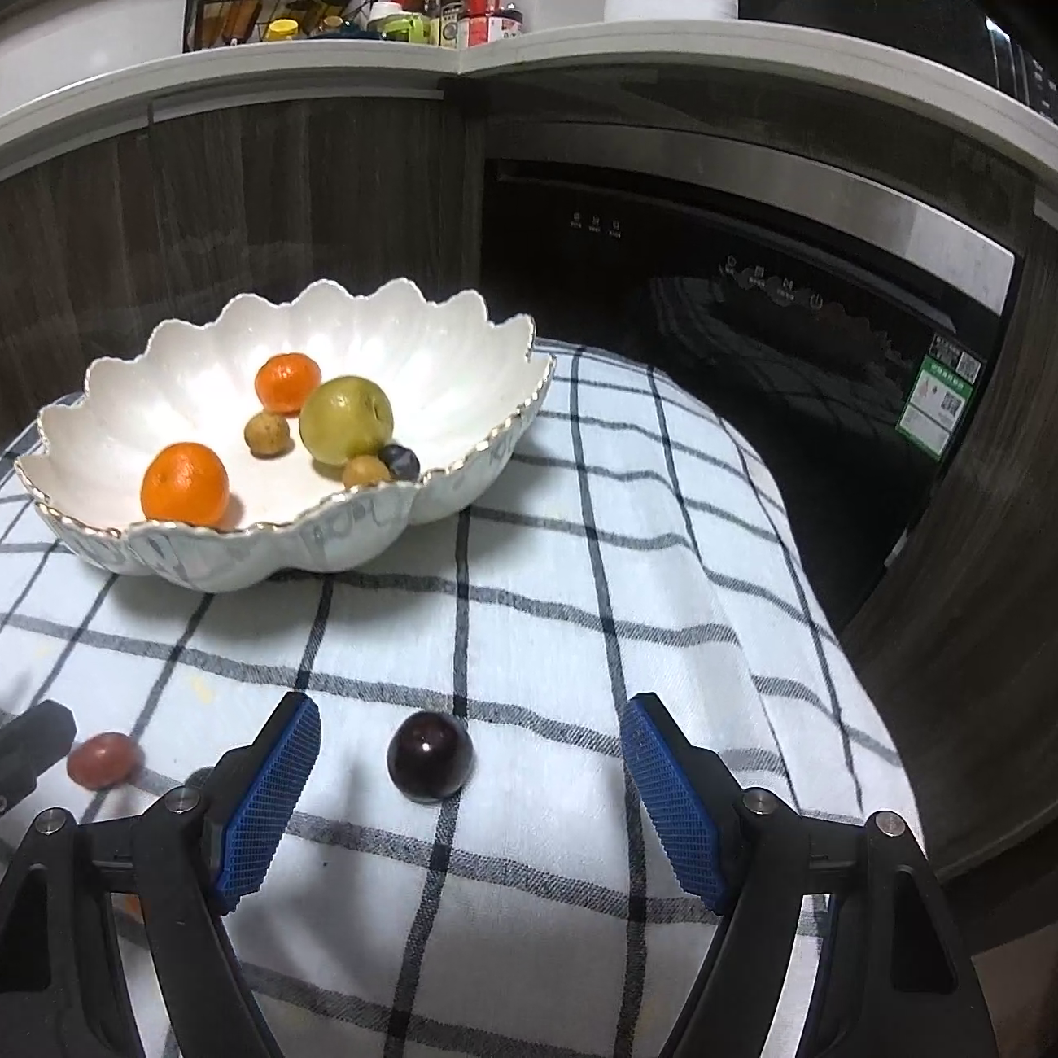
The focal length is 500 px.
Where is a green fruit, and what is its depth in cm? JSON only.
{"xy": [347, 420], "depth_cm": 22.7}
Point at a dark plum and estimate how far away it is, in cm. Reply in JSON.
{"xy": [429, 754], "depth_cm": 13.5}
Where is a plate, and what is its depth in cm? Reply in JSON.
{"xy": [465, 383], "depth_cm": 29.0}
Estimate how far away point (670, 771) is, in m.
0.085
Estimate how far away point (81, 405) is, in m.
0.226
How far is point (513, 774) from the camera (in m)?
0.149
